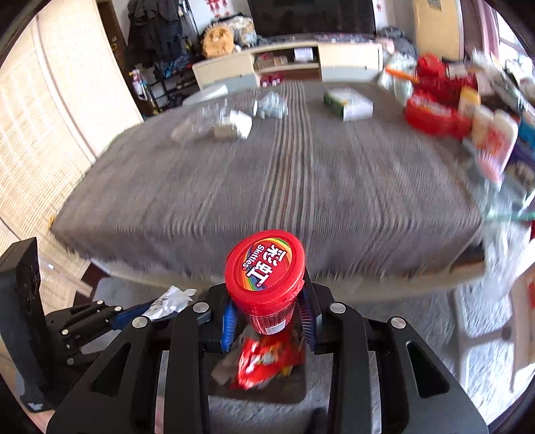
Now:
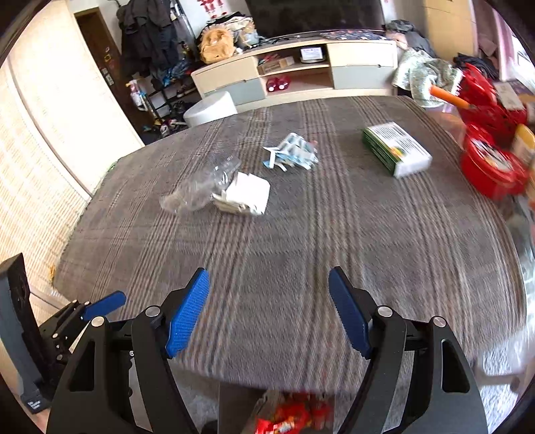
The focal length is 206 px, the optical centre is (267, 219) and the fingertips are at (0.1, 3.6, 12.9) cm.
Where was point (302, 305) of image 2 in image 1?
[267, 178]
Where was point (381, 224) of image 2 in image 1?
[329, 141]
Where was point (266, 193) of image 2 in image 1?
[249, 126]
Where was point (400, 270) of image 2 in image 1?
[341, 161]
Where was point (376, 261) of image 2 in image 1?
[323, 157]
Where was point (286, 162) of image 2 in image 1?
[265, 112]
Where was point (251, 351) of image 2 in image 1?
[227, 207]
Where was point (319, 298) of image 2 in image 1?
[280, 173]
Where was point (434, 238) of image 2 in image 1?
[371, 149]
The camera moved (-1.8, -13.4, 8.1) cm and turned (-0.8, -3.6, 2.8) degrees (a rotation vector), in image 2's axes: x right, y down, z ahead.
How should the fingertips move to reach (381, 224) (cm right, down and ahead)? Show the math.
Same point in image 1: (329, 141)
Lens distortion: too large to triangulate
Estimated depth ≈ 19.5 cm
Right of the camera ≈ 12.2 cm
Down from the camera ≈ 0.6 cm
From the fingertips = (right, down, depth) − fingertips = (12.2, 0.6, 19.5) − (0.1, 3.6, 12.9) = (12.1, -3.0, 6.6) cm
Would the fingertips close on that exact spot? no
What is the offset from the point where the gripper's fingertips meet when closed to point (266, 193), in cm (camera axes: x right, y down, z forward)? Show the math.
Same point in image 1: (249, 126)
Lens distortion: too large to triangulate
Estimated depth ≈ 25.7 cm
Right of the camera = (x − centre x) × depth / focal length = (266 − 267) × 25.7 / 206 = -0.1 cm
Down from the camera = (y − centre y) × depth / focal length = (193 − 219) × 25.7 / 206 = -3.2 cm
From the fingertips = (right, down, depth) − fingertips = (-0.1, -3.2, 25.7) − (0.1, 3.6, 12.9) = (-0.2, -6.8, 12.8) cm
Would the fingertips close on that exact spot? no
